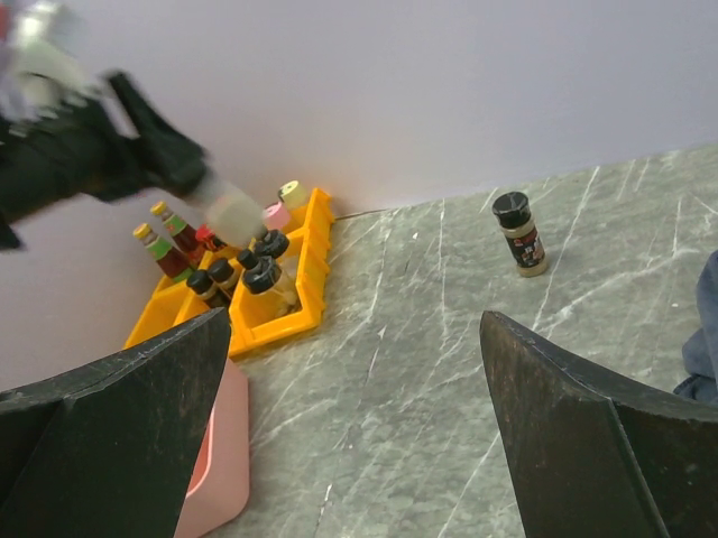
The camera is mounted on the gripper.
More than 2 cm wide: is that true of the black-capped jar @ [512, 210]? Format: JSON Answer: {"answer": true}
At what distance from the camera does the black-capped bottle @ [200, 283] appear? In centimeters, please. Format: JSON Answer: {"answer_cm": 73.9}
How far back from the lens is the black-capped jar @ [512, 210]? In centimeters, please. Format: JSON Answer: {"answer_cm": 49.1}
